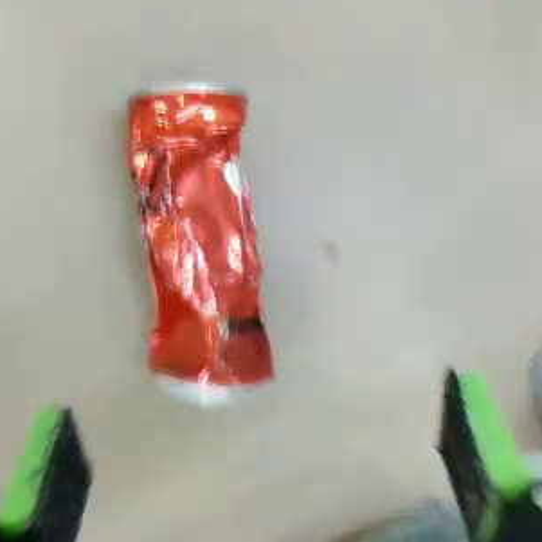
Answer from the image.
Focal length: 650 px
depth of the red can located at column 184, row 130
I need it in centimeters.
The camera is 24.3 cm from the red can located at column 184, row 130.
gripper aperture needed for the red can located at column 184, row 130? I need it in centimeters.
My estimate is 4.2 cm.
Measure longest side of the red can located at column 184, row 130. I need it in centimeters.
Estimated 12.1 cm.
